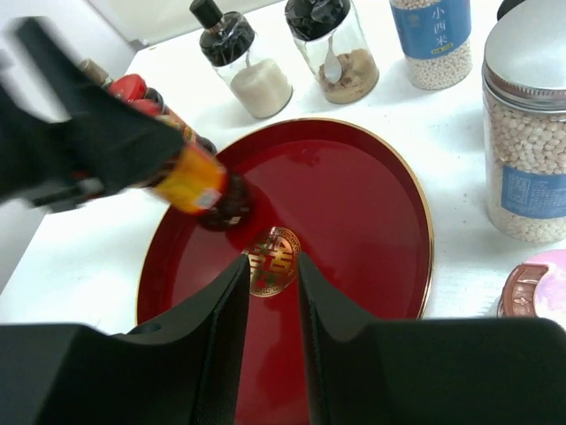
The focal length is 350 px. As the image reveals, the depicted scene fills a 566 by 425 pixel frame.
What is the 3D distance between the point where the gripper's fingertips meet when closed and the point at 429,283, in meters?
0.136

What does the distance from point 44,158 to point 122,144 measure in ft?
0.139

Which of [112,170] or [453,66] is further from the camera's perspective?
[453,66]

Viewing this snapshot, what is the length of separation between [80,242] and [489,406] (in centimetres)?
58.9

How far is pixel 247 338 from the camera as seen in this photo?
12.20 inches

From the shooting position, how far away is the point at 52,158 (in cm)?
19.8

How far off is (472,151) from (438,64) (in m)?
0.086

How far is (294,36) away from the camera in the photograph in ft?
1.078

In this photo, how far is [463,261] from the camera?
10.03 inches

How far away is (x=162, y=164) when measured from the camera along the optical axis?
0.244 meters

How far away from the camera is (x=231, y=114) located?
47.7cm

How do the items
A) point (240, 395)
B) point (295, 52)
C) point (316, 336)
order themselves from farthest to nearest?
point (295, 52), point (240, 395), point (316, 336)

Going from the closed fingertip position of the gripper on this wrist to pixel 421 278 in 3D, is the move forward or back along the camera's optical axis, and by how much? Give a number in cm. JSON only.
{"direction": "forward", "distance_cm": 10.1}

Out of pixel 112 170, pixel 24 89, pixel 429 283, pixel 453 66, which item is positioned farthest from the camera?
pixel 24 89

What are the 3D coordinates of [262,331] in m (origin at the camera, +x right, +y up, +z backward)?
(-0.020, -0.102, -0.306)

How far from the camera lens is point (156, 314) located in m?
0.369

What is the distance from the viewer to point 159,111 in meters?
0.355

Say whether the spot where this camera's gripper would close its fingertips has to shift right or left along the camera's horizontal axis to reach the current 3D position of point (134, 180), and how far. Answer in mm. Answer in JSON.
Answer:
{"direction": "left", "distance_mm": 89}

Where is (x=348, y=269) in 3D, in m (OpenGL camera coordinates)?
(0.054, -0.045, -0.292)

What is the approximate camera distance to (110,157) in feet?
0.674

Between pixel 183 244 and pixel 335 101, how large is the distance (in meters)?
0.237

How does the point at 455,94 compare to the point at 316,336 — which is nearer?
the point at 316,336

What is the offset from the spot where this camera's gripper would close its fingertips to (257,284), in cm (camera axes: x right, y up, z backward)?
(-2.0, -4.6, -18.0)

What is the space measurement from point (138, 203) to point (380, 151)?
1.138ft

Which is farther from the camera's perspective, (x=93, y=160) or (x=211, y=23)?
(x=211, y=23)

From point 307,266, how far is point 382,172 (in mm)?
214

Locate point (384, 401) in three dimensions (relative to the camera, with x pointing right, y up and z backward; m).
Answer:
(0.009, -0.018, -0.033)
